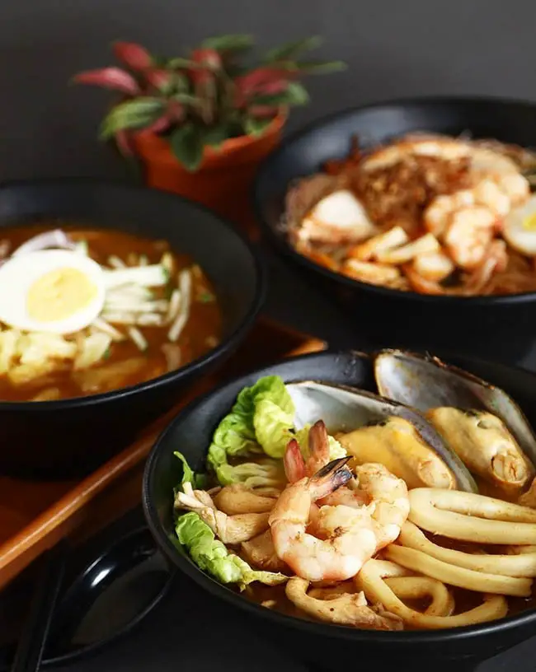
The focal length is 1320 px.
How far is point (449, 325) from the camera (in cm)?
65.5
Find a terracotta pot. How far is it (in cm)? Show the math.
Position in the image: (212, 172)
Opposite edges: (144, 170), (256, 167)
Span in pixels = √((256 - 144)² + (170 - 167)²) = 112 px
Real span ≈ 7.0 cm
Distance from the camera = focal length · real span / span in pixels = 1320 · 7.0 / 112 = 82.5 cm
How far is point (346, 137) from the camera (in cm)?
83.1
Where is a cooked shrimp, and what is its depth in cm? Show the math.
Position in the image: (310, 547)
Opposite edges: (305, 478), (336, 580)
Span in pixels = √((336 - 305)² + (580 - 478)²) = 107 px
Real span ≈ 4.0 cm
Distance from the camera = focal length · real span / span in pixels = 1320 · 4.0 / 107 = 49.3 cm
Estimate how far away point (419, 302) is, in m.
0.643
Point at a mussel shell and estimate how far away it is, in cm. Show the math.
Position in the image: (364, 413)
Opposite edges: (288, 384), (476, 486)
Span in pixels = √((476 - 288)² + (486 - 384)²) = 214 px
Real span ≈ 9.3 cm
Distance from the camera = focal length · real span / span in pixels = 1320 · 9.3 / 214 = 57.4 cm
